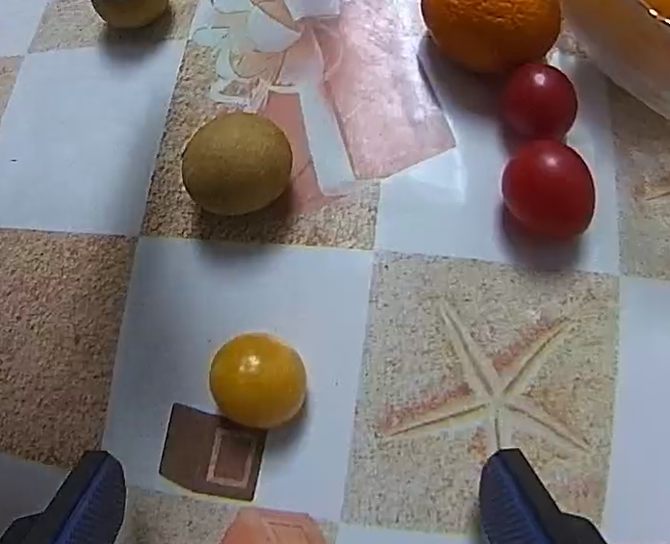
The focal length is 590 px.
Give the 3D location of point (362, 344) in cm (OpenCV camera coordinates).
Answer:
(0.7, 1.7, 14.1)

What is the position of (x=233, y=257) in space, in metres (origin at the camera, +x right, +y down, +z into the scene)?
(-0.026, -0.004, 0.151)

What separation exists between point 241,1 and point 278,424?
0.131 meters

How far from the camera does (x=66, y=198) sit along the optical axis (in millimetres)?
162

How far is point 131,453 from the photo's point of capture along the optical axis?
0.140 meters

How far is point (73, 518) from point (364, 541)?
68mm

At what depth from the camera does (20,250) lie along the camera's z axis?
160 millimetres

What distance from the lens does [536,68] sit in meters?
0.138

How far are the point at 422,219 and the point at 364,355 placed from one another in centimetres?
3.7

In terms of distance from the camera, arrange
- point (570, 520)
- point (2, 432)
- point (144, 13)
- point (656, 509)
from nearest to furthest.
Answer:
1. point (570, 520)
2. point (656, 509)
3. point (2, 432)
4. point (144, 13)

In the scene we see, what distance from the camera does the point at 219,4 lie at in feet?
0.577

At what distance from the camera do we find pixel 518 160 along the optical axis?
5.23 inches

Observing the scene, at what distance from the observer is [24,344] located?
151mm

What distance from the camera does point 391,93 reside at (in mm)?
159

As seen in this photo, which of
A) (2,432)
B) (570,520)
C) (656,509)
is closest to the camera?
(570,520)

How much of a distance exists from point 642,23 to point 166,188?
0.420ft

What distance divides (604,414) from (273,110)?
0.118m

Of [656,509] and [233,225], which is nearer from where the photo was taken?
[656,509]

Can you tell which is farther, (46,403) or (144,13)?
(144,13)

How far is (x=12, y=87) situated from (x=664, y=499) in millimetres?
235

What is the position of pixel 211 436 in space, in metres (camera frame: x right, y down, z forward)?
(-0.030, 0.040, 0.139)

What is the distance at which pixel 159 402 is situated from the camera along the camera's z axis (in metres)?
0.143

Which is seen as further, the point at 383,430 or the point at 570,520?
the point at 383,430
